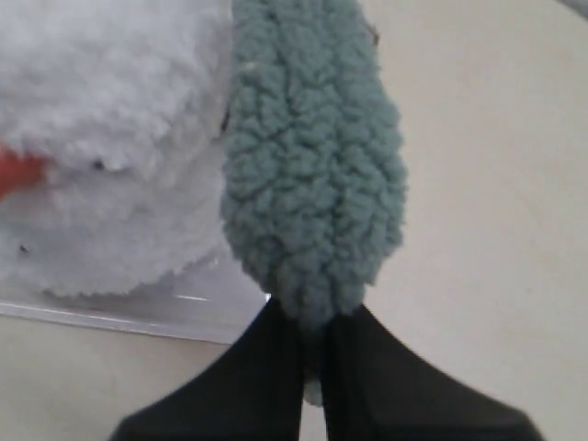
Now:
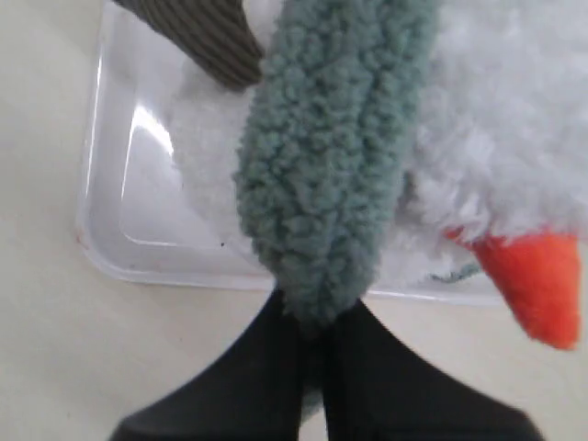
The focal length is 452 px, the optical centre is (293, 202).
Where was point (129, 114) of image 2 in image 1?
out of view
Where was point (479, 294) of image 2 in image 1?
hidden
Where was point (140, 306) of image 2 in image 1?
out of view
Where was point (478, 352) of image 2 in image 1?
hidden
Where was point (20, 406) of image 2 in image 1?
out of view
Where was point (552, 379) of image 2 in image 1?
hidden
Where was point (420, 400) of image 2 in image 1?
on the gripper
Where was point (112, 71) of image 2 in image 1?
out of view
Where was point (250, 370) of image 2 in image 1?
on the gripper
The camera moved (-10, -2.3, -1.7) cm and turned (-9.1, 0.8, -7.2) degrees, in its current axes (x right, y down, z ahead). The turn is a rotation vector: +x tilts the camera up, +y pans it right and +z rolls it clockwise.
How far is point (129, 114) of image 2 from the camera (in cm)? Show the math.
Same point in image 1: out of view, so can't triangulate
Depth by eye ≈ 24.2 cm
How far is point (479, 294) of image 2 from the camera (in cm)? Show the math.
Same point in image 1: hidden, so can't triangulate
Depth by eye ≈ 27.9 cm
